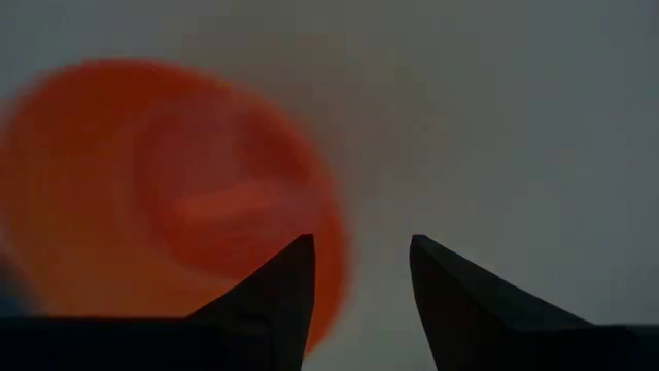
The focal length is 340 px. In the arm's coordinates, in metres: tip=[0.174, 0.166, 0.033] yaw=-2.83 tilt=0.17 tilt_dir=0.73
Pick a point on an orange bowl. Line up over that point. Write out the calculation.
Orange bowl: pixel (165, 196)
Going straight down, the gripper lands at: (368, 194)
Gap right in the image: about -0.090 m
Gap up in the image: about -0.002 m
Image right, in the arm's axes = (cos(yaw), sin(yaw)) = (cos(-2.83), sin(-2.83)) = (-0.952, -0.307)
Image up, in the arm's axes = (-sin(yaw), cos(yaw)) = (0.307, -0.952)
Move = gap right * image right + gap up * image up = -0.090 * (-0.952, -0.307) + (-0.002) * (0.307, -0.952) = (0.085, 0.030) m
New position = tip + move = (0.174, 0.166) + (0.085, 0.030) = (0.259, 0.196) m
Length of the move = sqrt(0.085^2 + 0.030^2) = 0.090 m
Lined up to begin with (within 0.02 m)? 0.090 >= 0.02, so no
